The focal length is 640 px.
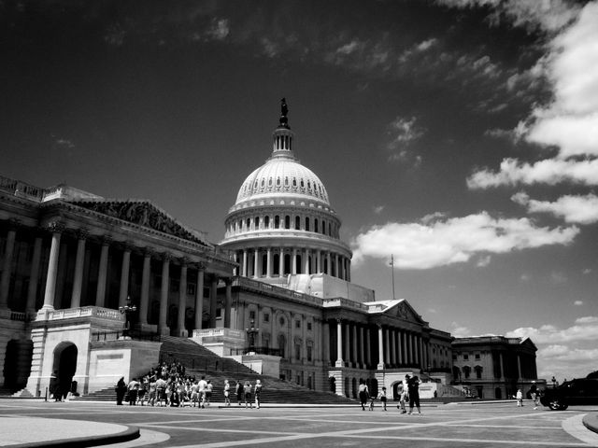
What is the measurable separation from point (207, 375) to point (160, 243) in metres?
22.3

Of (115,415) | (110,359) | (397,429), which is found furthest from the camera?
(110,359)

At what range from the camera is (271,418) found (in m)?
28.6

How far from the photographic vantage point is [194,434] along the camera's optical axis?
62.7 feet

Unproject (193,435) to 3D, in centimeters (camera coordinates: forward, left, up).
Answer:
(1880, 309, -623)

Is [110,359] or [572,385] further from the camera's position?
[110,359]

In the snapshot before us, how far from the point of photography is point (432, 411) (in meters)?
45.2

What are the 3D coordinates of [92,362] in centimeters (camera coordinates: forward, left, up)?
(5325, 1726, -1157)

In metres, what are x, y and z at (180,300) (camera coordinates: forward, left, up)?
(74.25, 13.74, -8.86)

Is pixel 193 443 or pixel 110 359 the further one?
pixel 110 359

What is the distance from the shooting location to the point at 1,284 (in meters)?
58.3

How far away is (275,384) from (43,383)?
814 inches

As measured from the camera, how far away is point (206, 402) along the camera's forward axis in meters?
45.5

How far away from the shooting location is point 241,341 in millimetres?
74625

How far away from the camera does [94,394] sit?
4928 centimetres

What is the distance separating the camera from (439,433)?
66.8ft

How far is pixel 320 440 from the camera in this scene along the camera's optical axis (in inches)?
697

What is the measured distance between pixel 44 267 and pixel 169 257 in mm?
14117

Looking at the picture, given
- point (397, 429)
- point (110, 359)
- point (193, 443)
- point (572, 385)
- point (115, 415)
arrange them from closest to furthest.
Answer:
1. point (193, 443)
2. point (397, 429)
3. point (115, 415)
4. point (572, 385)
5. point (110, 359)

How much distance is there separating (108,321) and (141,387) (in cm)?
1236

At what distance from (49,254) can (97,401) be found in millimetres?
21226

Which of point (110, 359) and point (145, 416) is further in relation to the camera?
point (110, 359)

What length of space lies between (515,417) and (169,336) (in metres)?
45.5
